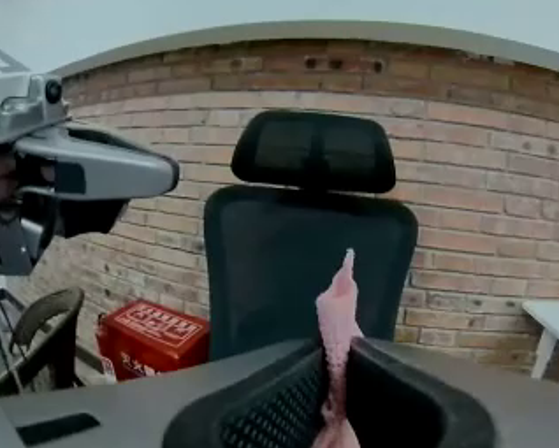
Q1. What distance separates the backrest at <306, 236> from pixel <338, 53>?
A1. 55.7 cm

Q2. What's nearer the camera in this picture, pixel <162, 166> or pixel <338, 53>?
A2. pixel <162, 166>

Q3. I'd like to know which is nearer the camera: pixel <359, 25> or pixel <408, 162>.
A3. pixel <359, 25>

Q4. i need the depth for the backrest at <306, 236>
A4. 68.0 cm

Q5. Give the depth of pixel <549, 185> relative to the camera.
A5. 52.6 cm

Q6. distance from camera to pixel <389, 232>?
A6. 63.5 cm

